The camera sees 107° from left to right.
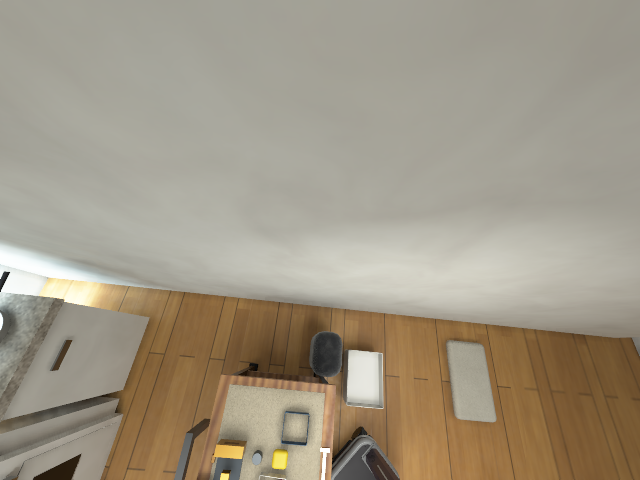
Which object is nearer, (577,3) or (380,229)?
(577,3)

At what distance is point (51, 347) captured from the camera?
1.32 metres

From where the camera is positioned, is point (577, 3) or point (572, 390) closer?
point (577, 3)

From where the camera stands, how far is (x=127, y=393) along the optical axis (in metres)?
1.92

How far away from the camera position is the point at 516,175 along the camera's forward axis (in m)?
0.49

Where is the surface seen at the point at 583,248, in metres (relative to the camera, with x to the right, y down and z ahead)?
(0.843, 0.027, 0.758)

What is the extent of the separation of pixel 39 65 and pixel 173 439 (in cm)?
242.5

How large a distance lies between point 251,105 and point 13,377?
70.32 inches

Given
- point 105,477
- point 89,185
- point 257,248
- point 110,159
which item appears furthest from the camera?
point 105,477

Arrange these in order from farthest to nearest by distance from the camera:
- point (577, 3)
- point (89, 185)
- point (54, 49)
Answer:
point (89, 185)
point (54, 49)
point (577, 3)

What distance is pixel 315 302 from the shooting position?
84.43 inches

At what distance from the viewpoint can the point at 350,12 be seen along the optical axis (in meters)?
0.28

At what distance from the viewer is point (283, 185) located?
600 mm

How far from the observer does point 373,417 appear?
1990mm

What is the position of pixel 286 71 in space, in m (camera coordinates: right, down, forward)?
(-0.049, -0.248, 0.348)

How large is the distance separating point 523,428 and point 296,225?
2785 mm

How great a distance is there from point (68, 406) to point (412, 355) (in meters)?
2.63

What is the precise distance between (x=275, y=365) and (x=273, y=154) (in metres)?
2.06

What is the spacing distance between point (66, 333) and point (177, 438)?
1146 millimetres

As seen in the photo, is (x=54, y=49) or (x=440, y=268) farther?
(x=440, y=268)

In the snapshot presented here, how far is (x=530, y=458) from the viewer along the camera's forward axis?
1964 millimetres

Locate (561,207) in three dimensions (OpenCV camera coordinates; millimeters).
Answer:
(590, -79, 578)

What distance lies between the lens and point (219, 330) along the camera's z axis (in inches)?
85.15
